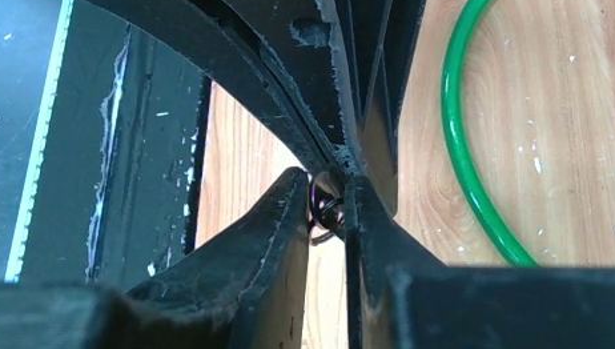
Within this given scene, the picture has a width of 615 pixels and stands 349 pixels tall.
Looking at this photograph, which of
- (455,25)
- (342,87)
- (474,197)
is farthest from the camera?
(455,25)

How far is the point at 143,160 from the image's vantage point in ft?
1.31

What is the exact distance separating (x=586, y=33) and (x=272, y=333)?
0.33 meters

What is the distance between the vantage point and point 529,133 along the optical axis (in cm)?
32.9

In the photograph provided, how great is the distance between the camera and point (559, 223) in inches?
12.37

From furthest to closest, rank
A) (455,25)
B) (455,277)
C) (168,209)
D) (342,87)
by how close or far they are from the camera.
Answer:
(168,209), (455,25), (342,87), (455,277)

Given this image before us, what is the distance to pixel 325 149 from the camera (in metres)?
0.14

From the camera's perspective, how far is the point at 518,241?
0.32 metres

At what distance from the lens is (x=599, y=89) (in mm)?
322

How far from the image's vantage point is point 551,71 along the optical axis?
333mm

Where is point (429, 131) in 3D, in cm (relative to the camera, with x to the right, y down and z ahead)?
(7.6, -2.7, 34.7)

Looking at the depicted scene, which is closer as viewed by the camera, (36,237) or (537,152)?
(537,152)

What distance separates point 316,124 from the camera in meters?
0.14

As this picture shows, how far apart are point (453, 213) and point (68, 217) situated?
257 millimetres

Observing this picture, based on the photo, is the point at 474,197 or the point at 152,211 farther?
the point at 152,211

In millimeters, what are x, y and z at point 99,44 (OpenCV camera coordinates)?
(-155, -98, 431)

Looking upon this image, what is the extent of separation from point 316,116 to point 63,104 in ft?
1.14

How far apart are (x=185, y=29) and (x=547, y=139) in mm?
268

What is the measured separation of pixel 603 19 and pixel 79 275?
37.1cm

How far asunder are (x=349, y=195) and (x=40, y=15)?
0.41 metres

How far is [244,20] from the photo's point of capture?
10.9 cm

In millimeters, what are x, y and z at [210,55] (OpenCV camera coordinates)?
(-21, -26, 123)

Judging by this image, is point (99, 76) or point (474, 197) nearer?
point (474, 197)
